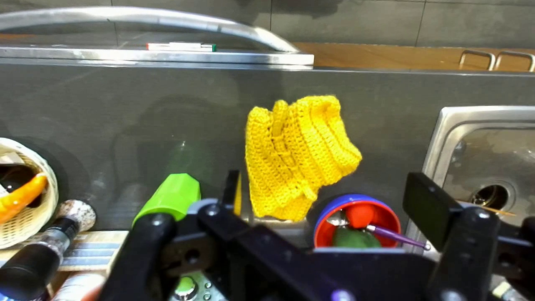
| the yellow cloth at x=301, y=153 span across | 16.8 cm |
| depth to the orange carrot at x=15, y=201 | 42.7 cm |
